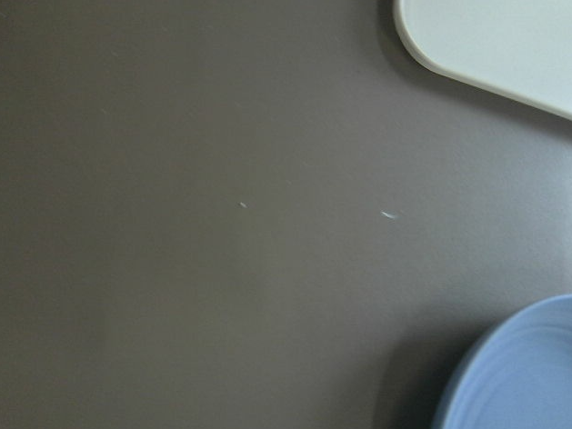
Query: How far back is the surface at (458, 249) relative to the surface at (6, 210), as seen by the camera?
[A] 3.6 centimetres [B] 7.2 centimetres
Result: B
